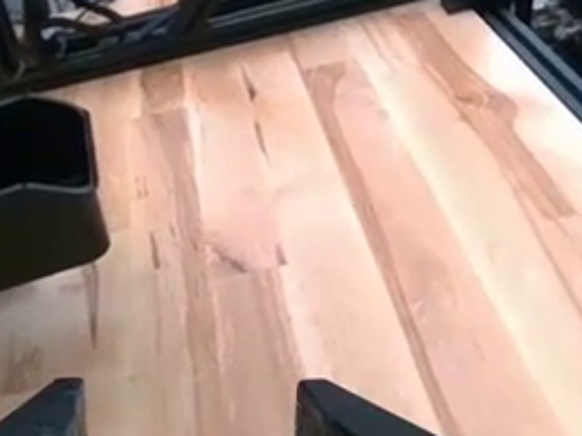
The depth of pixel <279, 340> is 14.1 inches.
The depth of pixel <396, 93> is 20.9 inches.
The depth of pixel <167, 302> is 15.3 inches.
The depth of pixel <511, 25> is 22.9 inches.
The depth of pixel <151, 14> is 26.1 inches.
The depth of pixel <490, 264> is 15.1 inches.
